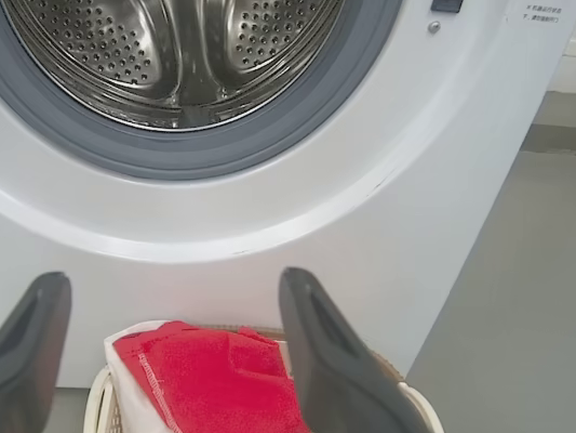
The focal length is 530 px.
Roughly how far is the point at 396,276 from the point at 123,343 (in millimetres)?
265

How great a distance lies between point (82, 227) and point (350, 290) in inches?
10.62

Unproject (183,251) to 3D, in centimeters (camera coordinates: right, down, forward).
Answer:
(-10.2, 3.4, 50.2)

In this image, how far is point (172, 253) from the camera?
19.70 inches

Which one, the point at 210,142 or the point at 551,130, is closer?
the point at 210,142

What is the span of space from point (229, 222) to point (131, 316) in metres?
0.146

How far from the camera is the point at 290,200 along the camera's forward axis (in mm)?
496

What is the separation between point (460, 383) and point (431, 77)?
0.479m

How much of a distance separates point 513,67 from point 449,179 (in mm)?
98

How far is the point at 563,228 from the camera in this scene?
1196 millimetres

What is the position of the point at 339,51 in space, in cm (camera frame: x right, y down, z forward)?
(3.8, -12.8, 42.0)

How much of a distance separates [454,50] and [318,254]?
8.05 inches

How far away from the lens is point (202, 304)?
53.0 centimetres

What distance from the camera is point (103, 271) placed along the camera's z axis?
0.485 metres

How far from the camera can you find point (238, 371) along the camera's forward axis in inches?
18.51

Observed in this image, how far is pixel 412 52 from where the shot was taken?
0.427 m

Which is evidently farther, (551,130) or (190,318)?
(551,130)

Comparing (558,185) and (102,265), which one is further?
(558,185)

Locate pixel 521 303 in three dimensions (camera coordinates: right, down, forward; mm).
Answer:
(383, 146, 953)

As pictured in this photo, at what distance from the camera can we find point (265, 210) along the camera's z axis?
49.9 cm

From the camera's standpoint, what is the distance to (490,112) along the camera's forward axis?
44.9 centimetres
